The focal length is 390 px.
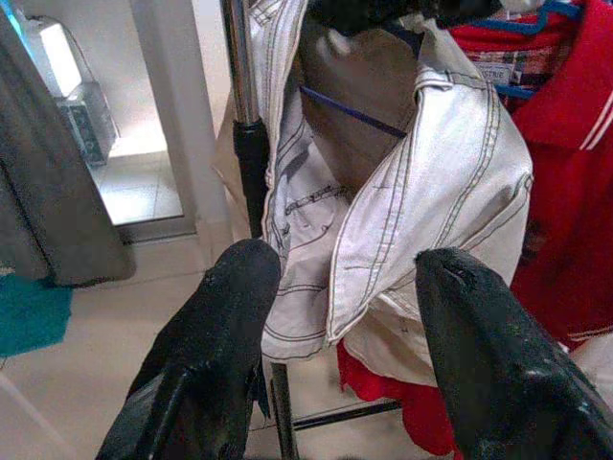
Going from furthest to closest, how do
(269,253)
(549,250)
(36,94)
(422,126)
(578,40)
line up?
1. (36,94)
2. (549,250)
3. (578,40)
4. (422,126)
5. (269,253)

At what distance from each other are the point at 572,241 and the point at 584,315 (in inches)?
3.55

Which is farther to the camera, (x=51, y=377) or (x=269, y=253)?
(x=51, y=377)

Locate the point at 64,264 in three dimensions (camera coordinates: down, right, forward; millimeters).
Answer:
(87, -672, 1045)

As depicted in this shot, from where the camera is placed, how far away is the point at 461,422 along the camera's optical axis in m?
0.077

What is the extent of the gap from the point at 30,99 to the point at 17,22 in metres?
0.180

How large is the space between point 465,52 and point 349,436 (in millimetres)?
786

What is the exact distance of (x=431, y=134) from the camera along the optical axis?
0.748 ft

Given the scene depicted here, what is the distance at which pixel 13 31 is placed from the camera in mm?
775

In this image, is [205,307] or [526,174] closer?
[205,307]

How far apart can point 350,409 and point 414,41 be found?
824mm

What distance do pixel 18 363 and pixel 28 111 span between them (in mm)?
618

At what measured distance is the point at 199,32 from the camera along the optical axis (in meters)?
0.675

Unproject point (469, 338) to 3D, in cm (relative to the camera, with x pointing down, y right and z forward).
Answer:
(1.9, 2.9, 7.0)

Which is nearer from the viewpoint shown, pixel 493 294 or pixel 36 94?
pixel 493 294

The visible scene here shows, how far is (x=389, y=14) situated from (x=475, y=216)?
14.5 cm

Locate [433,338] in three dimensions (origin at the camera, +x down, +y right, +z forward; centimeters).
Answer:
(2.5, 2.9, 9.1)

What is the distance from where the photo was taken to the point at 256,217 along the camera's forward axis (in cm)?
38.6

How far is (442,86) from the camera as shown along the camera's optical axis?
0.231 m

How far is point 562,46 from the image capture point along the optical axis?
33.2 centimetres

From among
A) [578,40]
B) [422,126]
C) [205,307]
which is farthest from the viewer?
[578,40]

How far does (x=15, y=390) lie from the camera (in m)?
0.915

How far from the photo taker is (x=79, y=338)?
3.327 feet
